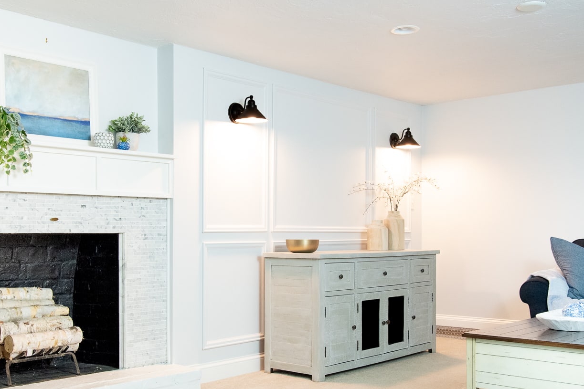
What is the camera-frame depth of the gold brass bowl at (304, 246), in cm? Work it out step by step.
Edge pixels: (286, 246), (318, 246)
Physical span across the view: about 23.6 cm
Span in the image = 318 - 286 = 32 px
Focal length: about 660 px
Distance = focal length * physical span / span in the image = 660 * 23.6 / 32 = 486.8 cm
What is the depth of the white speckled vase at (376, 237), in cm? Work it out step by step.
Edge pixels: (377, 220), (377, 250)
Physical span across the view: about 25.8 cm
Span in the image = 250 - 220 = 30 px
Distance = focal length * physical span / span in the image = 660 * 25.8 / 30 = 567.6 cm
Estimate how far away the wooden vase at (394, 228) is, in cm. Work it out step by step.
Edge pixels: (394, 210), (393, 250)
Physical span across the view: about 33.8 cm
Span in the image = sqrt((394 - 393)^2 + (250 - 210)^2) = 40 px
Distance = focal length * physical span / span in the image = 660 * 33.8 / 40 = 557.7 cm
